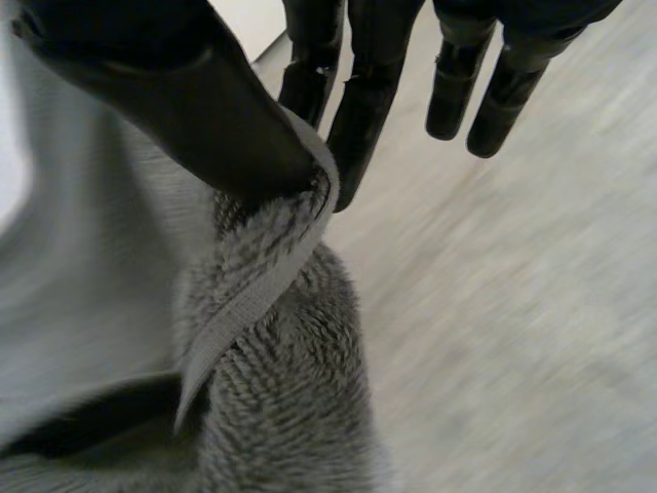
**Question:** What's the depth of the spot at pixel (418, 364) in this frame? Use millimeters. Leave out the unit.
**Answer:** 568

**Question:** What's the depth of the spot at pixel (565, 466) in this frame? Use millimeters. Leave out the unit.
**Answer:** 472

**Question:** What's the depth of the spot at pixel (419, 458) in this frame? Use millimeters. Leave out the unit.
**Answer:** 521

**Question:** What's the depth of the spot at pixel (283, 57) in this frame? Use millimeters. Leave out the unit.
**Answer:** 899

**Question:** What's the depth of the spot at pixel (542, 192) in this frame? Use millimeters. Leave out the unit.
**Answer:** 611

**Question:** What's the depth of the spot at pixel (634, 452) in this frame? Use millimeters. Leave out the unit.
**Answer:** 458

